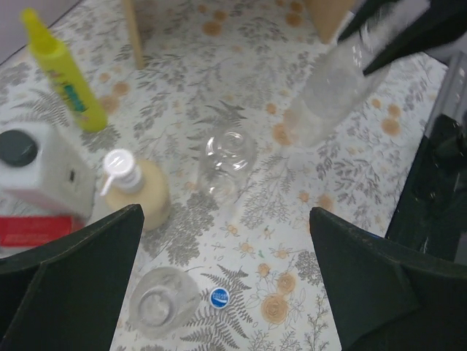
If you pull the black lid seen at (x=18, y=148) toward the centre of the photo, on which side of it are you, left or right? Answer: Right.
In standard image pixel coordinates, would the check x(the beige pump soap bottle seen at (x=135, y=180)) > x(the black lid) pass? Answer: Yes.
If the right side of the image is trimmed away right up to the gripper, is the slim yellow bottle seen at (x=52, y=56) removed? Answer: No.
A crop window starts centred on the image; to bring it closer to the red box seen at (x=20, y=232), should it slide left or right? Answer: Left.
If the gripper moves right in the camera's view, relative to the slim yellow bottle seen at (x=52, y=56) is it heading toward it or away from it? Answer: Away from it.
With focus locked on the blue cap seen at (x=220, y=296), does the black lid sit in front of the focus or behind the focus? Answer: In front of the focus.
